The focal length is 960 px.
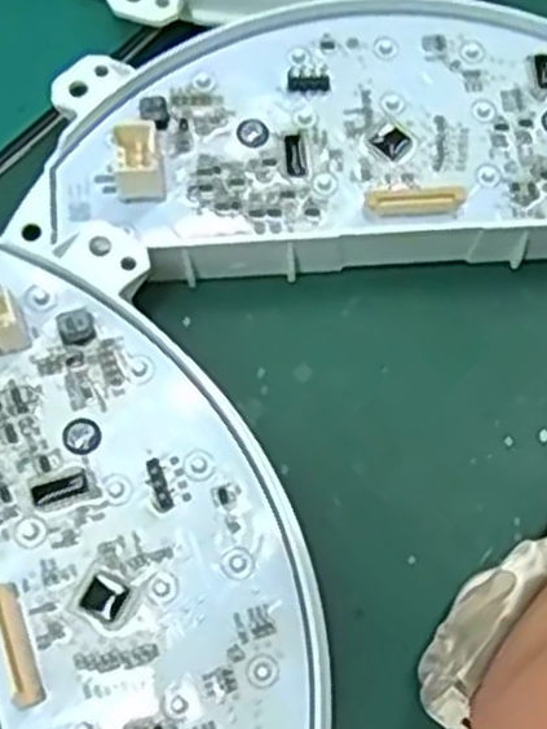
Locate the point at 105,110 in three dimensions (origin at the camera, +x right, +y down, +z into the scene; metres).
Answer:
(-0.037, -0.057, 0.230)

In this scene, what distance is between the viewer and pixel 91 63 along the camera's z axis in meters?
0.237

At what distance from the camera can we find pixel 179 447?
195 millimetres

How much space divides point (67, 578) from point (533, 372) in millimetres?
111

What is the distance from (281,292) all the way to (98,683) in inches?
3.77

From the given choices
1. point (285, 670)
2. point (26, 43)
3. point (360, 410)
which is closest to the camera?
point (285, 670)

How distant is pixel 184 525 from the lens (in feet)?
0.623

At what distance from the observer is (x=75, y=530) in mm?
189

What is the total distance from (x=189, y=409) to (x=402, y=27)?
11.0 cm

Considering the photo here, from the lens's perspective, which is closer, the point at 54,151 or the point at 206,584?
the point at 206,584

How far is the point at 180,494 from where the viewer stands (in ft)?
0.630

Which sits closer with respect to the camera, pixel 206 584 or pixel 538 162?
pixel 206 584

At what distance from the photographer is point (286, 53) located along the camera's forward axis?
235mm

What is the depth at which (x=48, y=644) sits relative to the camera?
0.182m

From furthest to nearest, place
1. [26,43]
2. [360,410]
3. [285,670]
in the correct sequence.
[26,43] > [360,410] > [285,670]

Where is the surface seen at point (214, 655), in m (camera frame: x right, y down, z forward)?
(-0.011, 0.055, 0.182)

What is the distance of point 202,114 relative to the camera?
23.0 cm

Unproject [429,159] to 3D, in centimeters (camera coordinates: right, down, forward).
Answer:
(3.7, -4.7, 22.5)

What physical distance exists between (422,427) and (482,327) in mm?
29

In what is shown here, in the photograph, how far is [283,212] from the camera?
0.727ft

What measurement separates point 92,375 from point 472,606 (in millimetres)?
90

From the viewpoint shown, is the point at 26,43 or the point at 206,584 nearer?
the point at 206,584

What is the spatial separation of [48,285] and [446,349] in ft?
0.289
